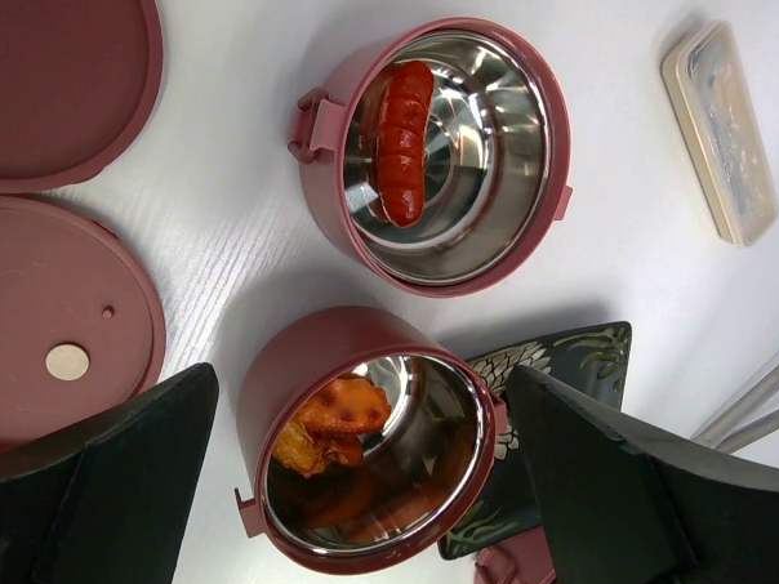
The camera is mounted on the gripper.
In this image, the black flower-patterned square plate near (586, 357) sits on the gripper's right.
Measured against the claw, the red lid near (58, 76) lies left.
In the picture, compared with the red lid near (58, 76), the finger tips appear lower.
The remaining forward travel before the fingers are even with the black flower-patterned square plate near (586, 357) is 16.3 cm.
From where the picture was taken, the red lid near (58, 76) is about 23.5 cm away.
